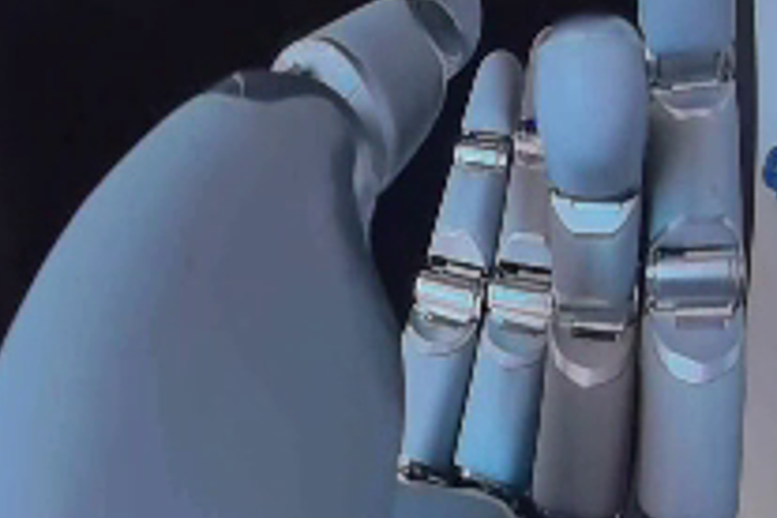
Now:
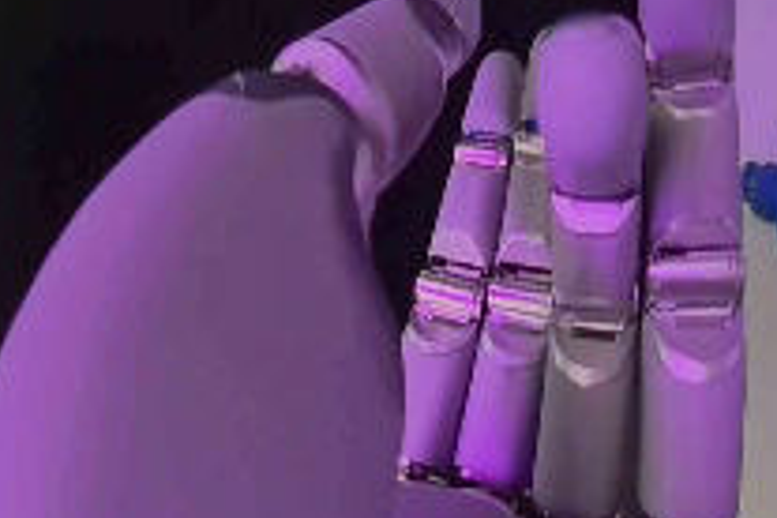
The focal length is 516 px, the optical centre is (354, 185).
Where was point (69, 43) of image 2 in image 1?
[71, 43]
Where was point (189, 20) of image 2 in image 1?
[192, 18]
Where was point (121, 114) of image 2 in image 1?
[124, 114]
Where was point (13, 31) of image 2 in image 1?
[15, 32]
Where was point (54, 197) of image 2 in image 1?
[56, 198]
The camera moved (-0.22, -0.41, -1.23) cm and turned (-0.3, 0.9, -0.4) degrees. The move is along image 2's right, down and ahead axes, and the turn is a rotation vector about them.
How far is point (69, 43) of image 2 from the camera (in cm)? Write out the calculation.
In image 1: (71, 43)
Lens distortion: too large to triangulate
Depth by eye ≈ 67.1 cm
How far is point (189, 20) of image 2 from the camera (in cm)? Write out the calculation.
In image 1: (192, 18)
Lens distortion: too large to triangulate
Depth by eye ≈ 67.0 cm
